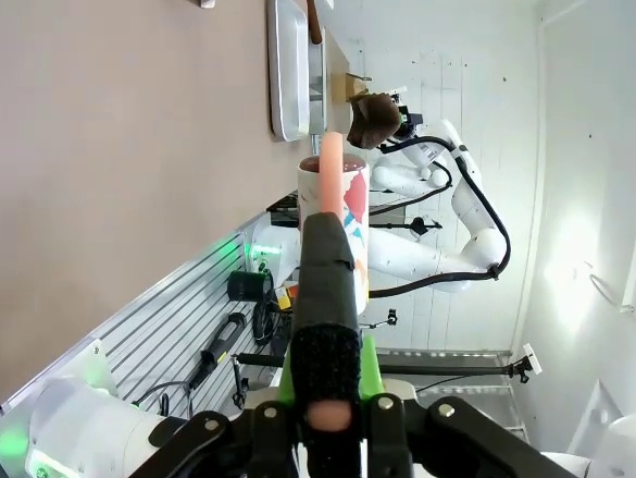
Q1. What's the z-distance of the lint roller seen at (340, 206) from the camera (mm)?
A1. 191

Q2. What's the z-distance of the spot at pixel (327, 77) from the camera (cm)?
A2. 216.4

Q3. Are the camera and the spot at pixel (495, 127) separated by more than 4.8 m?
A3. no

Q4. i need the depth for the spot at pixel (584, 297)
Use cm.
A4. 264.4

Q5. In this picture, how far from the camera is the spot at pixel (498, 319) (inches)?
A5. 168.4

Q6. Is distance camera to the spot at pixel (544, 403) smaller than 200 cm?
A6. no

